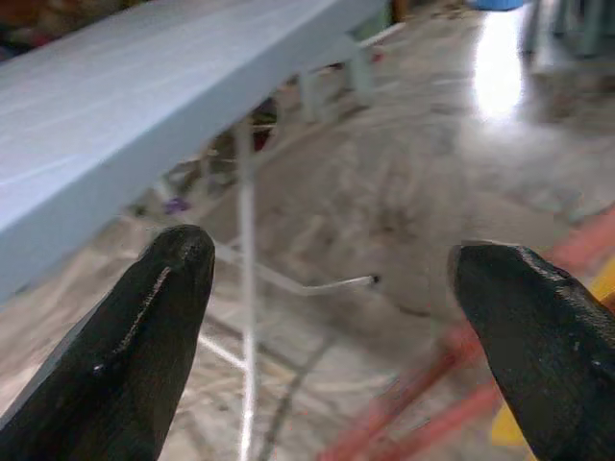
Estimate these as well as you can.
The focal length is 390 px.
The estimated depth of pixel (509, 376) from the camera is 8 cm.
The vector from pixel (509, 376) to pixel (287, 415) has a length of 87 cm.
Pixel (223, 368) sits 98 cm from the camera.
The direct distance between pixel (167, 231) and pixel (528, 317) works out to 8 cm.
